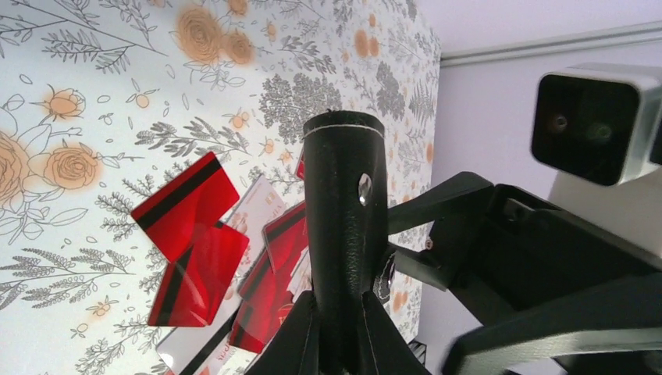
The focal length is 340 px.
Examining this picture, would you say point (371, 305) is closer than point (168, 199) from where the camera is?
Yes

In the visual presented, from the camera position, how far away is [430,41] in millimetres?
745

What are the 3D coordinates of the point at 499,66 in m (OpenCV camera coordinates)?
(0.399, -0.286, 0.803)

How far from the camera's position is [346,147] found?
0.068m

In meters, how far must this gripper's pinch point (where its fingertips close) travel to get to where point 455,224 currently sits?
0.103

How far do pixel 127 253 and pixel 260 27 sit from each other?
237 millimetres

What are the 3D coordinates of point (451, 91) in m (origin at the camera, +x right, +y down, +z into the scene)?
(0.305, -0.244, 0.861)

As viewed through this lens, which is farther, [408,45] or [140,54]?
[408,45]

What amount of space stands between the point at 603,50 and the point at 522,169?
284 millimetres

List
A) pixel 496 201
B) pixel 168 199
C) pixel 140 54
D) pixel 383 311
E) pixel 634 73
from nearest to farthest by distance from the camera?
1. pixel 383 311
2. pixel 634 73
3. pixel 496 201
4. pixel 140 54
5. pixel 168 199

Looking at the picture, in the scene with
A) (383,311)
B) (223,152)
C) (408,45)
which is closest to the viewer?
(383,311)

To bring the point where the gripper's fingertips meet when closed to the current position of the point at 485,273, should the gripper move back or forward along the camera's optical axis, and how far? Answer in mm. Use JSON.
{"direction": "forward", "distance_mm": 81}

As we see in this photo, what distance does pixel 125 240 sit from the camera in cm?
24.0

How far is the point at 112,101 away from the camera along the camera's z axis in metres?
0.227

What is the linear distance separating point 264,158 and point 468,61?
27.15 inches

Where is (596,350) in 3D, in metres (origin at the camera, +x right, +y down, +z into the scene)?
(0.077, 0.048, 0.097)

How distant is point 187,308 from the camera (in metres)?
0.283

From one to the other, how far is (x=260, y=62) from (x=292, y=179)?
12.9 cm

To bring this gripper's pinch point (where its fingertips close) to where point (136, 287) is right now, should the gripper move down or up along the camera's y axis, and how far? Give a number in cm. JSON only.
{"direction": "down", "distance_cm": 4.0}

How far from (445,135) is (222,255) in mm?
699

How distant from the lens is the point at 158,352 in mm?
265

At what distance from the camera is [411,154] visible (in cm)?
68.9

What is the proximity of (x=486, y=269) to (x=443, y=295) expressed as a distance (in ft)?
2.320

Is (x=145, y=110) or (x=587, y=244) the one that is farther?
(x=145, y=110)

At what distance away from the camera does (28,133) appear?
192 mm

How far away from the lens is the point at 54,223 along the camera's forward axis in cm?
20.5

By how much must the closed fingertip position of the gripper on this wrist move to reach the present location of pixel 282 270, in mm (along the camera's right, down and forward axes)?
(-58, 60, 284)
